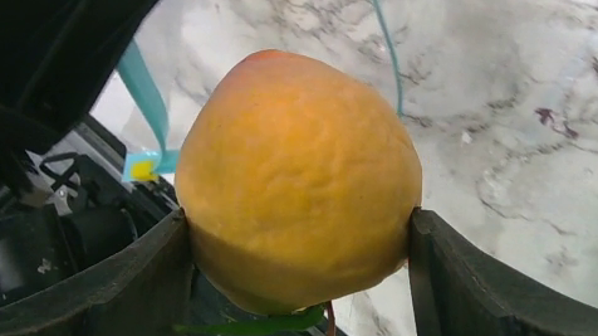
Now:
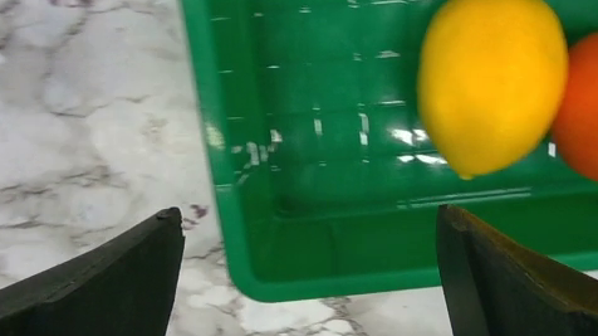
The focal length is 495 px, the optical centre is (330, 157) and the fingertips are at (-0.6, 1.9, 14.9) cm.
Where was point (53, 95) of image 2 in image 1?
[490, 186]
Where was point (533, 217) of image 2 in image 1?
out of view
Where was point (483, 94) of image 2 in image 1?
out of view
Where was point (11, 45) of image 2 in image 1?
[482, 134]
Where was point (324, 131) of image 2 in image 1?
out of view
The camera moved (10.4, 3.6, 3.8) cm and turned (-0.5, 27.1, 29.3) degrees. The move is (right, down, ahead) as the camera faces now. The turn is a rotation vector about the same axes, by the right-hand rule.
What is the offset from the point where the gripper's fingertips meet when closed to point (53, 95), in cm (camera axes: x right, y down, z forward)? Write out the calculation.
Match in image 1: (490, 186)
Lens distortion: small
Without the rotation = (490, 186) rotated by (0.5, -27.1, -29.3) degrees = (253, 160)
Parallax in x = 253 - 53 = 200 px
Pixels from centre = 253 - 330 = -77 px
Depth = (focal length · move right - pixels from centre · move ahead) / parallax = (495 · 10.4 - (-77) · 3.8) / 200 = (5148 - (-292.6)) / 200 = 5440.6 / 200 = 27.2 cm
Right of the camera ≈ -15.4 cm
Down from the camera ≈ -3.5 cm
From the fingertips = (right, down, depth) - fingertips = (-15.4, -3.5, 27.2) - (-0.6, 1.9, 14.9) = (-14.8, -5.4, 12.3) cm
Would closing now pinch that exact spot? no
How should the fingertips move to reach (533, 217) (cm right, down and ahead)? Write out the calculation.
Match in image 1: out of view, so can't triangulate
Estimated depth ≈ 26.1 cm
Right of the camera = (x - centre x) · depth / focal length = (533 - 330) · 26.1 / 495 = 10.7 cm
Down from the camera = (y - centre y) · depth / focal length = (217 - 157) · 26.1 / 495 = 3.2 cm
From the fingertips = (right, down, depth) - fingertips = (10.7, 3.2, 26.1) - (-0.6, 1.9, 14.9) = (11.3, 1.3, 11.2) cm
Would closing now pinch that exact spot? no
